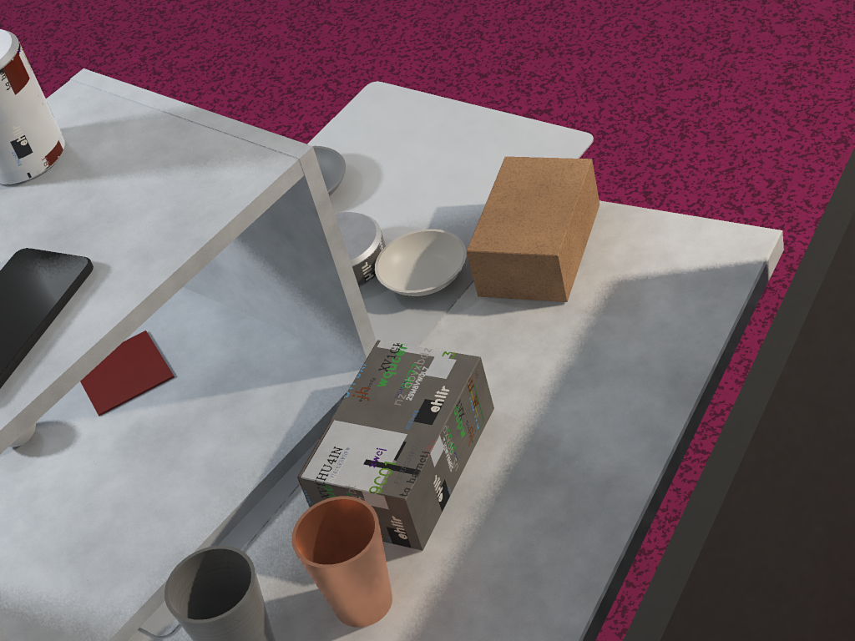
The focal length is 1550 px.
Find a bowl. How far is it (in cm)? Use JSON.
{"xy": [421, 262], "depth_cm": 149.8}
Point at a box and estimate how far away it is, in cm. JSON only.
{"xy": [402, 437], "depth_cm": 125.5}
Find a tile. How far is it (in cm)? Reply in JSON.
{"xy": [126, 374], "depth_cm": 144.7}
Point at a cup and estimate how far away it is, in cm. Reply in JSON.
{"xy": [339, 542], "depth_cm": 121.4}
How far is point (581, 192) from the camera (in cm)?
144.2
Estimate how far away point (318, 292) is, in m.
1.355
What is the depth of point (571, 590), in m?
1.195
